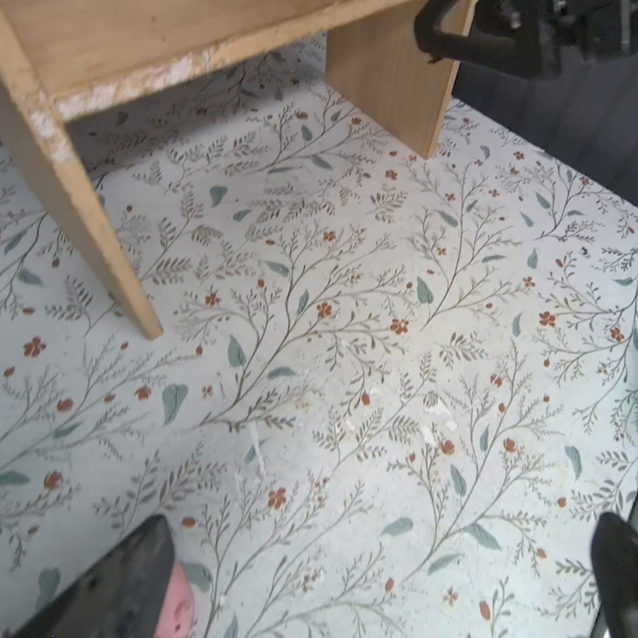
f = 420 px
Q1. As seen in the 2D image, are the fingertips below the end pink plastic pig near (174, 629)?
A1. No.

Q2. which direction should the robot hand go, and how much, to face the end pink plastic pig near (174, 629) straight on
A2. You'd go 123mm to the left and 194mm down.

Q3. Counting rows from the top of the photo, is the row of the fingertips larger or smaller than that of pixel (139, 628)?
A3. The row number is smaller for the fingertips.

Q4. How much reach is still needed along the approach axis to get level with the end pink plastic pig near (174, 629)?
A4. 83mm ahead.

